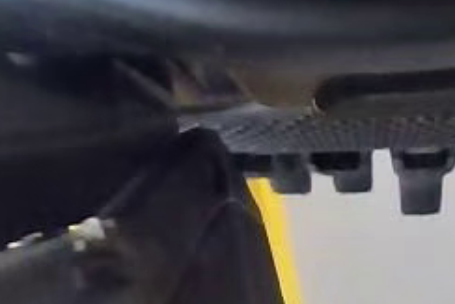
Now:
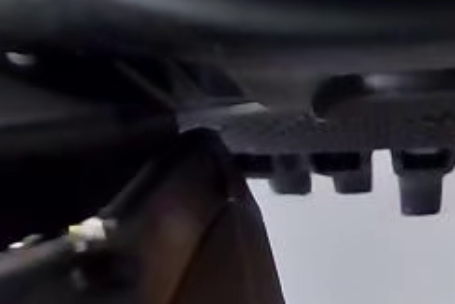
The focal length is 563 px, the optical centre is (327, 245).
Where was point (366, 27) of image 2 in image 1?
on the gripper
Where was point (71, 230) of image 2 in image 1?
on the gripper
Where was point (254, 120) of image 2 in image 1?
on the gripper
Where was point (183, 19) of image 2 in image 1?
on the gripper
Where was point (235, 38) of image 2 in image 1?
on the gripper
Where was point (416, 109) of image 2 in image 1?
on the gripper
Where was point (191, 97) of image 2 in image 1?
on the gripper
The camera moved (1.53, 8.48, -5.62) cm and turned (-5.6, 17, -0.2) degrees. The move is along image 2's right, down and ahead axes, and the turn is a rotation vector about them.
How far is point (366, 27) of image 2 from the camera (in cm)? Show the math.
In image 1: it moves with the camera, so can't triangulate
Estimated depth ≈ 5.2 cm
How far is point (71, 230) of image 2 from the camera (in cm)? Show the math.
In image 1: it moves with the camera, so can't triangulate
Estimated depth ≈ 5.0 cm
